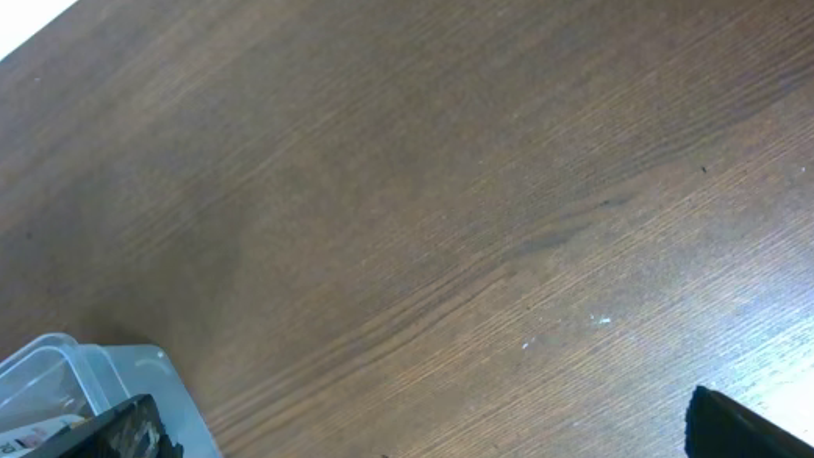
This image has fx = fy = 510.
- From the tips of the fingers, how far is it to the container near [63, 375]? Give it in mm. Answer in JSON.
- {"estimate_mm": 325}
